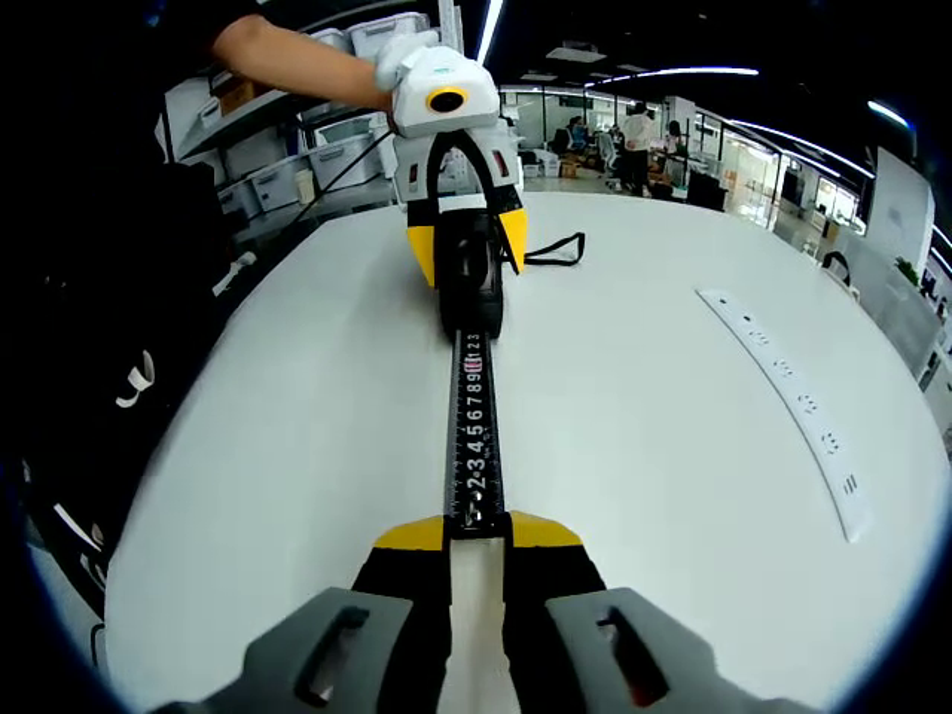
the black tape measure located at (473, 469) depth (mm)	138
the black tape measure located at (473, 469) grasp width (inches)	1.0
